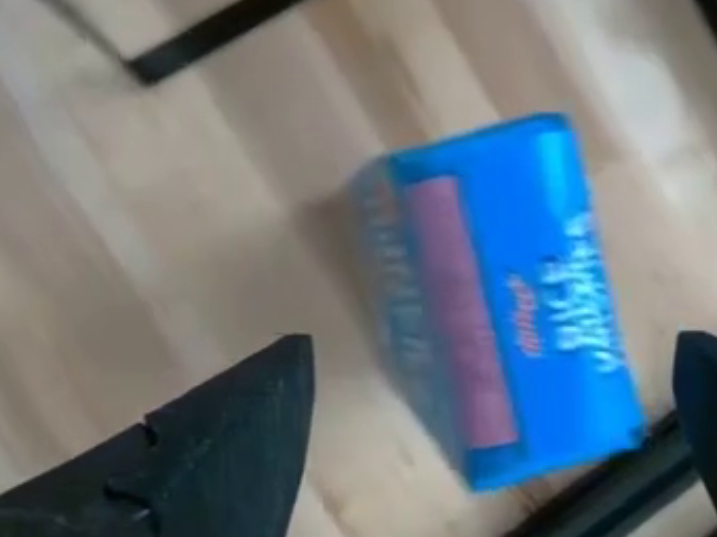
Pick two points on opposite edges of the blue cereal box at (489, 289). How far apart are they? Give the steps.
Real size ≈ 6.9 cm
Edges: (452, 138), (536, 477)
Apparent size = √((536 − 452)² + (477 − 138)²) = 349 px
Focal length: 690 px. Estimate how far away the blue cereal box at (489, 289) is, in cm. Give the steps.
Distance = focal length × real size ÷ apparent size = 690 × 6.9 ÷ 349 = 13.6 cm
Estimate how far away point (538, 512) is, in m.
0.272
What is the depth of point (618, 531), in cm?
26.4
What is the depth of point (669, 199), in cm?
28.1
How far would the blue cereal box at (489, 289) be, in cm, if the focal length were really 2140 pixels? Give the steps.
Distance = focal length × real size ÷ apparent size = 2140 × 6.9 ÷ 349 = 42.3 cm
